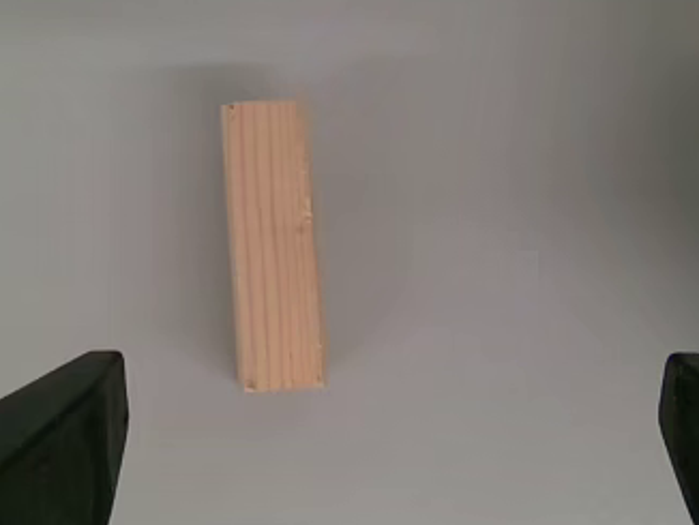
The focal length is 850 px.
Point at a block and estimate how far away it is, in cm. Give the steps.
Pixel: (279, 311)
Endpoints: (264, 101), (283, 388)
Size in the image = sqrt((283 - 264)^2 + (388 - 101)^2) = 288 px
Physical size ≈ 12.2 cm
Distance from the camera = focal length * physical size / size in the image = 850 * 12.2 / 288 = 36.0 cm
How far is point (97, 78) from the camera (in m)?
0.421
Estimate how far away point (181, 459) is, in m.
0.402
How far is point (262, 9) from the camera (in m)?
0.430
